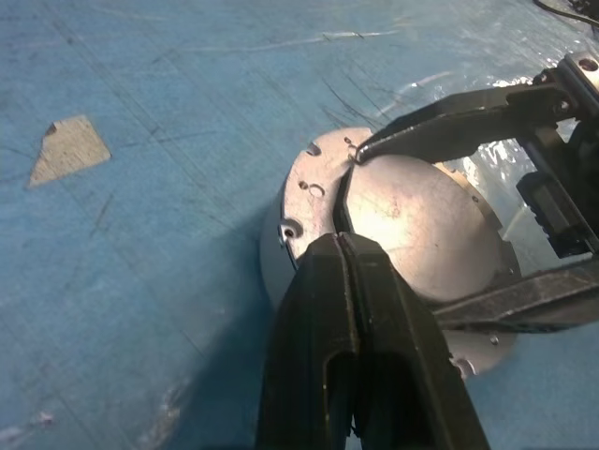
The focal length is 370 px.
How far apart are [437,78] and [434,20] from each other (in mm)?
129

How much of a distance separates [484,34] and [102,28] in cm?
41.2

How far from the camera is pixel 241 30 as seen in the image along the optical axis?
22.5 cm

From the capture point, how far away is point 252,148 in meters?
0.172

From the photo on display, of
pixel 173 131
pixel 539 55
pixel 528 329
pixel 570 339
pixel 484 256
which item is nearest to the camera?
pixel 528 329

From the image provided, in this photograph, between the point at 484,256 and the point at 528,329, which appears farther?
the point at 484,256

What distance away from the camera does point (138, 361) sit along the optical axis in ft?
0.347

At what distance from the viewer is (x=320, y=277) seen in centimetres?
7.1

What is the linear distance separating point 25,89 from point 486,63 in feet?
1.258

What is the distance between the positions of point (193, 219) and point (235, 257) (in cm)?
2.1

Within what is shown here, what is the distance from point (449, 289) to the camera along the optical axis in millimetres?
111

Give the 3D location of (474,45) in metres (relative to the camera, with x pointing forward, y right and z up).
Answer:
(0.384, 0.184, 0.190)

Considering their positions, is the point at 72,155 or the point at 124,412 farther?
the point at 72,155

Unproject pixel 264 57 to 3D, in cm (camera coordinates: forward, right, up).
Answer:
(21.8, -2.1, 10.0)

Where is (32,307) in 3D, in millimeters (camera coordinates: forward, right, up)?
(103, -76, -23)

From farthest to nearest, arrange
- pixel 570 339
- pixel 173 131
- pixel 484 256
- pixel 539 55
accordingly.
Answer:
pixel 539 55
pixel 570 339
pixel 173 131
pixel 484 256

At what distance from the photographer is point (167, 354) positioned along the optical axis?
0.361 ft

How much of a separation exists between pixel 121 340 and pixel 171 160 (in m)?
0.074

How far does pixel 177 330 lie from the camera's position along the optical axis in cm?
11.5

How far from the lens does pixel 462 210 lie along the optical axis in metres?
0.132

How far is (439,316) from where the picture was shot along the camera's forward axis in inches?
3.93

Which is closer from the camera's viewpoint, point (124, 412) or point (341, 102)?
point (124, 412)

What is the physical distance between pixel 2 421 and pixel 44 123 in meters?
0.103
